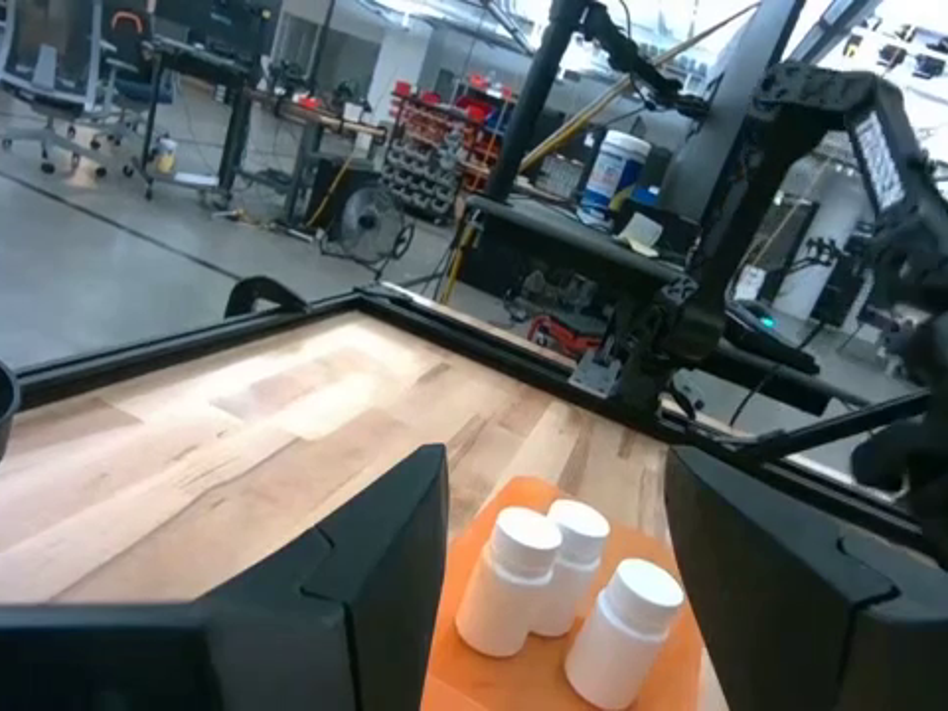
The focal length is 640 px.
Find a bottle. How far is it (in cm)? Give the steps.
Pixel: (510, 575)
Edge pixels: (480, 650), (537, 513)
Span in the image = sqrt((537 - 480)^2 + (650 - 513)^2) = 148 px
Real span ≈ 7.8 cm
Depth = focal length * real span / span in the image = 640 * 7.8 / 148 = 33.7 cm
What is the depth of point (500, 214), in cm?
113.7
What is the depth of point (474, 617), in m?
0.337
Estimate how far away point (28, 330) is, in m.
2.037
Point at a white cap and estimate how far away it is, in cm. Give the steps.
Pixel: (642, 593)
Edge pixels: (610, 579), (675, 613)
Span in the image = sqrt((675 - 610)^2 + (613 - 579)^2) = 73 px
Real span ≈ 3.4 cm
Depth = focal length * real span / span in the image = 640 * 3.4 / 73 = 29.8 cm
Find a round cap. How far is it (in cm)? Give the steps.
Pixel: (581, 522)
Edge pixels: (554, 523), (603, 543)
Span in the image = sqrt((603 - 554)^2 + (543 - 523)^2) = 53 px
Real span ≈ 3.0 cm
Depth = focal length * real span / span in the image = 640 * 3.0 / 53 = 36.2 cm
